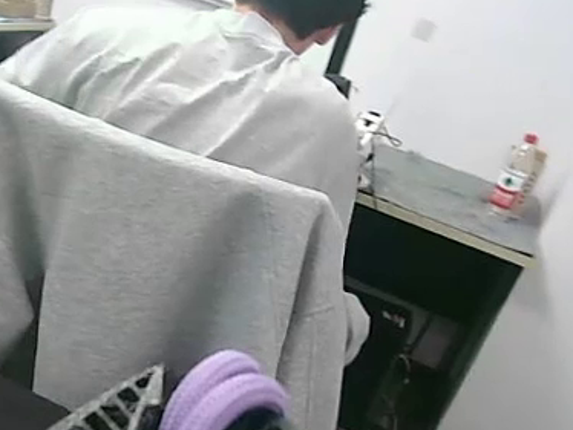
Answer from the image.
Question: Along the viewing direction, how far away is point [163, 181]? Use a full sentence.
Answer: Point [163, 181] has a depth from the camera of 29.7 inches.

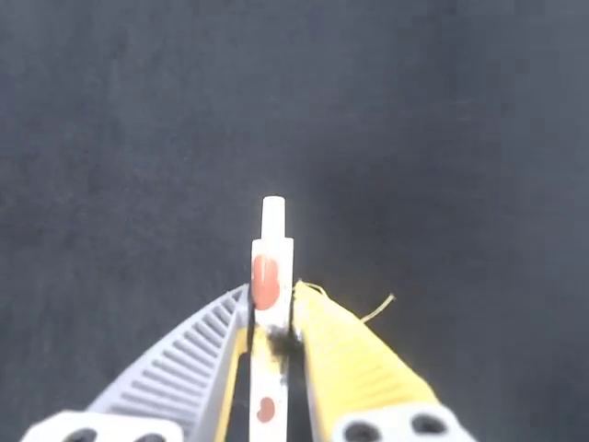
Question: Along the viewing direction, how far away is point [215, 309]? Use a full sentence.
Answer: Point [215, 309] has a depth from the camera of 5.0 inches.

